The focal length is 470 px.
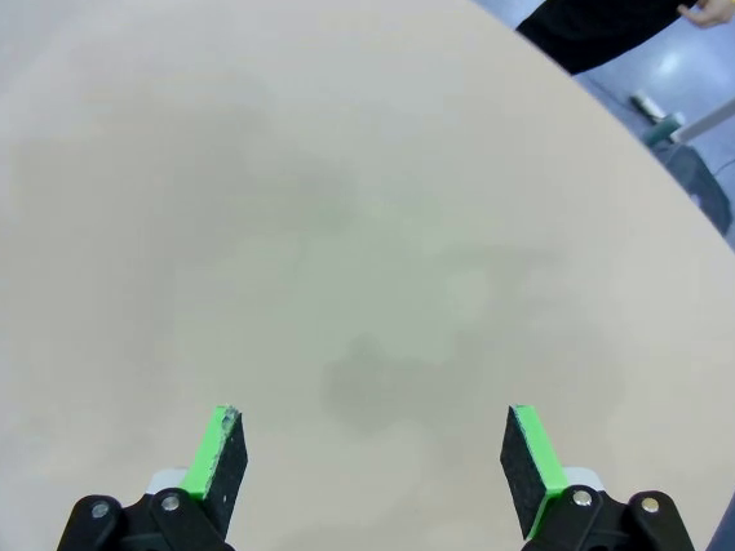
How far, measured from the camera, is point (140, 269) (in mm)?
271

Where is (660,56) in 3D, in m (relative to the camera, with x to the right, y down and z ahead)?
(1.221, -0.923, 1.528)

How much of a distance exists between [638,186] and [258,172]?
11.80 inches

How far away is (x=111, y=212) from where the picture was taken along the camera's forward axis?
0.273 meters

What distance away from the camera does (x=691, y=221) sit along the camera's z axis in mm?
347

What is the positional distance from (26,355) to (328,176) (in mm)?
238

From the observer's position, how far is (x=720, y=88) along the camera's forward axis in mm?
1585

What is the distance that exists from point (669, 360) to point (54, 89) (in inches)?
20.70

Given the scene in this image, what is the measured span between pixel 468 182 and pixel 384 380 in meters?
0.145

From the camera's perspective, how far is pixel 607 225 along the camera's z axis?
1.077ft

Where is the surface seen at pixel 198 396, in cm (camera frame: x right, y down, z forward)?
(-10.3, 7.3, 26.5)

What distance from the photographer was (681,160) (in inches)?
35.60

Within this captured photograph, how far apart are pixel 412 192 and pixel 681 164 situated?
3.095ft

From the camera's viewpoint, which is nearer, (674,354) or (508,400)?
(508,400)

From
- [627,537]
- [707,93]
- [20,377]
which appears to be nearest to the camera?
[627,537]

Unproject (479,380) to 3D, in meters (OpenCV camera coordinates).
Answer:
(0.073, 0.068, 0.293)

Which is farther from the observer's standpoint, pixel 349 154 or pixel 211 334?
pixel 349 154

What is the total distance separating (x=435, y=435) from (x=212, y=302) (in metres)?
0.163

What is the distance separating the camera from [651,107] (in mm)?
1454

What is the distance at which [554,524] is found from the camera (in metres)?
0.083

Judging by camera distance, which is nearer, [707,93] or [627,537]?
[627,537]

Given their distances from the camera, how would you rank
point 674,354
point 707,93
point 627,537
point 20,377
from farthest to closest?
point 707,93 → point 674,354 → point 20,377 → point 627,537

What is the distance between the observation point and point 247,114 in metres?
0.297
